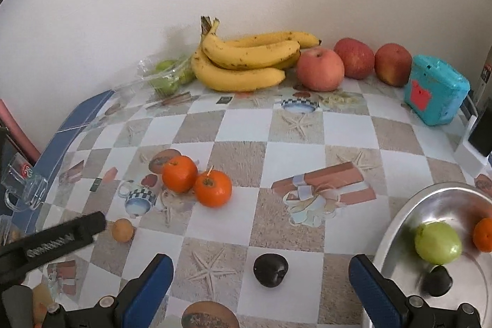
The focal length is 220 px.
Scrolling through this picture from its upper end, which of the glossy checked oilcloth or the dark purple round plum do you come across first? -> the glossy checked oilcloth
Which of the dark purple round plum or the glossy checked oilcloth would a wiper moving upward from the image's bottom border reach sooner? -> the dark purple round plum
